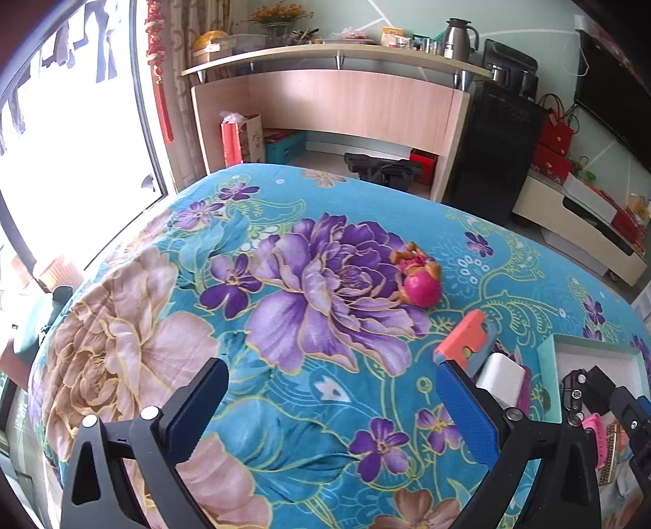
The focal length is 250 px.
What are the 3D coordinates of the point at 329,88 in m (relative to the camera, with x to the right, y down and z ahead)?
(-0.003, -1.085, 1.046)

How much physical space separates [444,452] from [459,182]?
122.6 centimetres

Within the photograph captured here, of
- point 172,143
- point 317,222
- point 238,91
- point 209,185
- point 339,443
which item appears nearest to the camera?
point 339,443

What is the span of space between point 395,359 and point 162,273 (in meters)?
0.262

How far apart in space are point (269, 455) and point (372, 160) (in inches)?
49.44

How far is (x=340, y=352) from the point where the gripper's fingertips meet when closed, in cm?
7.7

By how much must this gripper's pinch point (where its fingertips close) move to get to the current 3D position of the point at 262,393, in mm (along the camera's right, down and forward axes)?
(-52, 48, 46)

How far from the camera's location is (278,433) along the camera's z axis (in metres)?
0.157

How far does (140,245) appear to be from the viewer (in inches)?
10.57

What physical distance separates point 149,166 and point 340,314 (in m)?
1.623

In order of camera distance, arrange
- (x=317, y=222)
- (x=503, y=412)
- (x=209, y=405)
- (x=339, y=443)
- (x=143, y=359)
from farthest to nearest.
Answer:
(x=317, y=222), (x=143, y=359), (x=339, y=443), (x=209, y=405), (x=503, y=412)

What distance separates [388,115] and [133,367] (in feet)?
4.642

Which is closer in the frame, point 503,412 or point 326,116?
point 503,412

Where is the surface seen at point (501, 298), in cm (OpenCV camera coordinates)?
(20.0, 1.3, 24.3)

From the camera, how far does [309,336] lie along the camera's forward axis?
213 millimetres

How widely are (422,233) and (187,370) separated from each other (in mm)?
307

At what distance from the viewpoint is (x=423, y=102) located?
3.080 ft

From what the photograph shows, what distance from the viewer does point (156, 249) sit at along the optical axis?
0.252 m

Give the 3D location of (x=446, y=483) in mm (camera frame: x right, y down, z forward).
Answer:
(88, 149, 130)

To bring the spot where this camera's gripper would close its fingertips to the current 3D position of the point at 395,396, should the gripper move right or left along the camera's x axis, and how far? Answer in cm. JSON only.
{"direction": "right", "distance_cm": 5.1}

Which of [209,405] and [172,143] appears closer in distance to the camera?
[209,405]

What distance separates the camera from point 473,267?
26.9 centimetres

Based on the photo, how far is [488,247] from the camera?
11.51 inches

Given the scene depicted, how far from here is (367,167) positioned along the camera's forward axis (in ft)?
3.631

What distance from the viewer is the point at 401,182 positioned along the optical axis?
1.060 meters

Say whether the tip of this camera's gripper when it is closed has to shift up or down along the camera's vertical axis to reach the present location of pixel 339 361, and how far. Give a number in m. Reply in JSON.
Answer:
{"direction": "down", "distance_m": 0.027}

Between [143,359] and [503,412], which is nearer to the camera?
[503,412]
